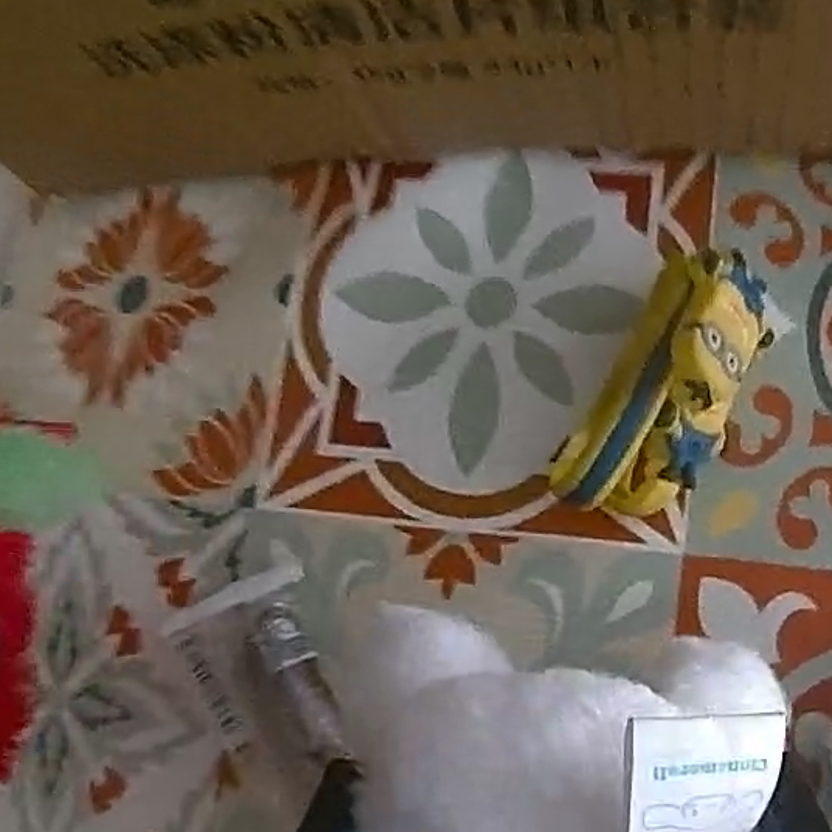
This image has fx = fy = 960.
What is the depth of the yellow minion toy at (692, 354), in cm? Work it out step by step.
Real size ≈ 5.4 cm
Edges: (602, 511), (743, 266)
Size in the image = √((743 − 602)² + (511 − 266)²) = 283 px
Depth = focal length × real size / size in the image = 960 × 5.4 / 283 = 18.3 cm
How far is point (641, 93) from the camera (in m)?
0.174
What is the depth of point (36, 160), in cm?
19.8
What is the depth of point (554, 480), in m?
0.182
